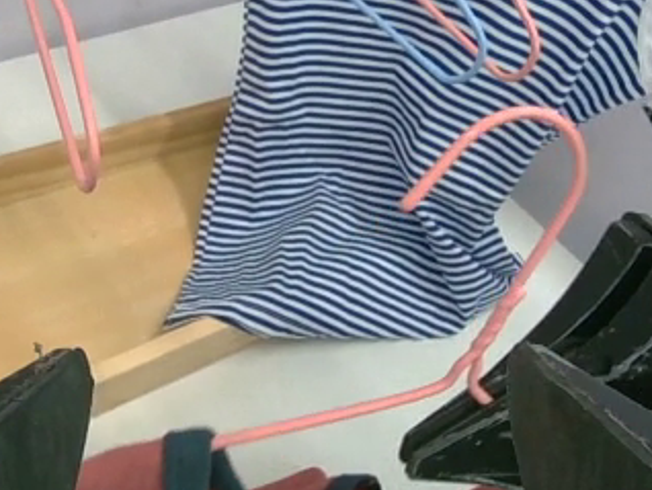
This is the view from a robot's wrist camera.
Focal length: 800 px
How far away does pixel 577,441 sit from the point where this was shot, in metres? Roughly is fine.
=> 0.11 m.
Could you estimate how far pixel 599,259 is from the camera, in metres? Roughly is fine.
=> 0.31 m.
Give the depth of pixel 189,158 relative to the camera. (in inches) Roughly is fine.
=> 31 in.
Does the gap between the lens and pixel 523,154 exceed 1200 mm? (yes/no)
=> No.
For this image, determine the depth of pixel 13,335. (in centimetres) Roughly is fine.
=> 62 cm.
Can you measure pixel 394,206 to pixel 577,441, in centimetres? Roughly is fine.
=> 62 cm.
